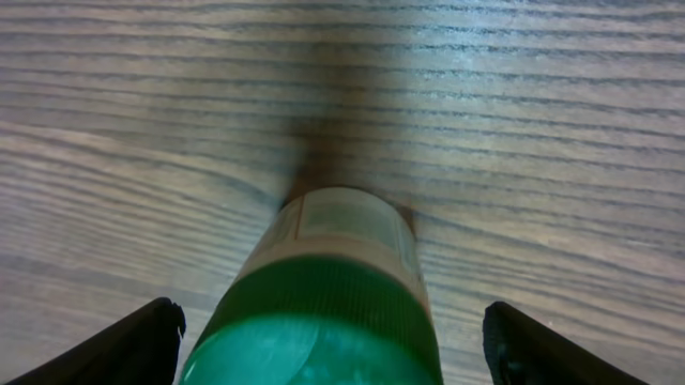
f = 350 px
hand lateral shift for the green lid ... Left by 0.4cm
